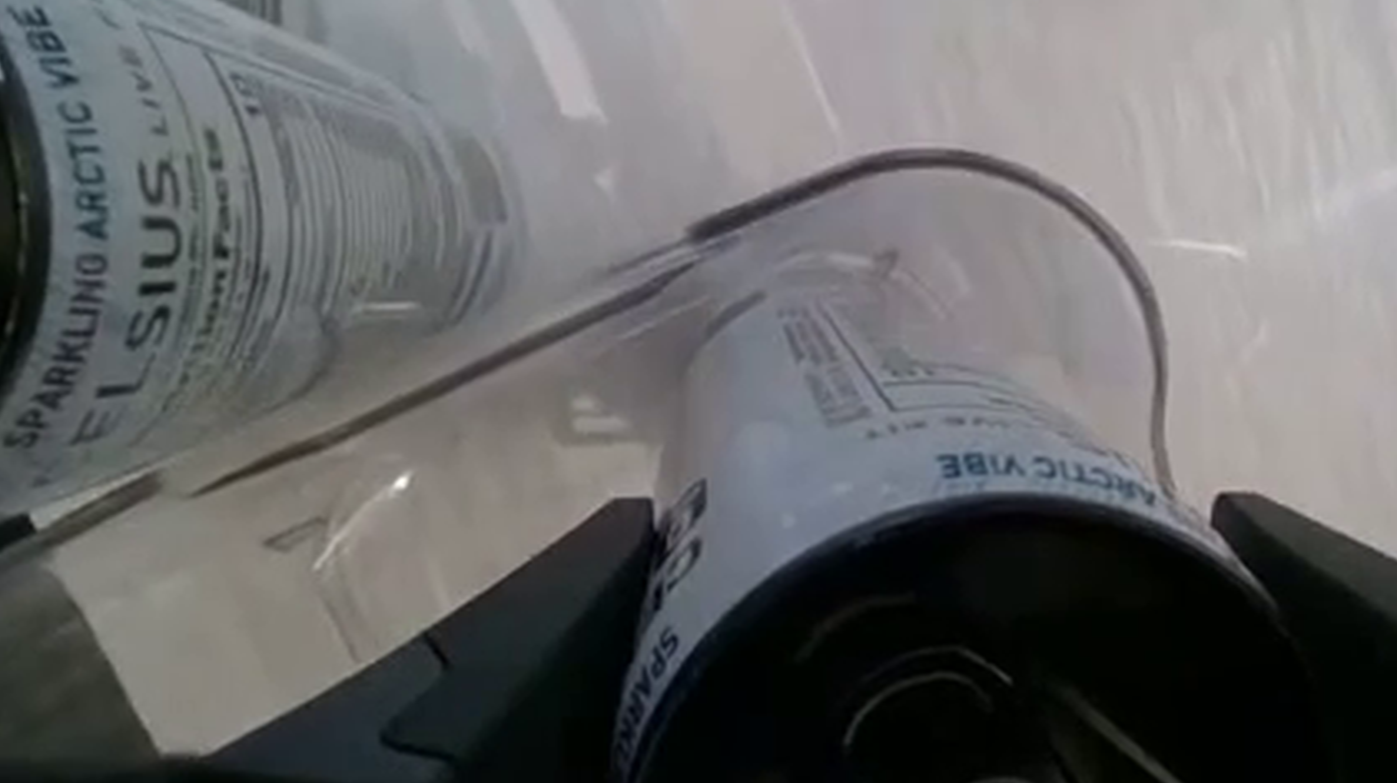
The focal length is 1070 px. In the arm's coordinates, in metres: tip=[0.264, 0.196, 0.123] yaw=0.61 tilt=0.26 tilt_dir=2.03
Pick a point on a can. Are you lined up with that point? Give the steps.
Can: pixel (121, 220)
Spot straight below the gripper: (949, 542)
Gap right in the picture ≈ -0.072 m
Gap up in the picture ≈ 0.032 m
Picture right, in the arm's axes = (cos(yaw), sin(yaw)) = (cos(0.61), sin(0.61)) = (0.820, 0.573)
Picture up, in the arm's axes = (-sin(yaw), cos(yaw)) = (-0.573, 0.820)
Move = gap right × picture right + gap up × picture up = -0.072 × (0.820, 0.573) + 0.032 × (-0.573, 0.820) = (-0.077, -0.015) m
Goal = tip + move = (0.264, 0.196) + (-0.077, -0.015) = (0.187, 0.181) m
Distance to move = √((-0.077)² + (-0.015)²) = 0.078 m
Lined up (within 0.02 m)? 0.078 ≥ 0.02, so no
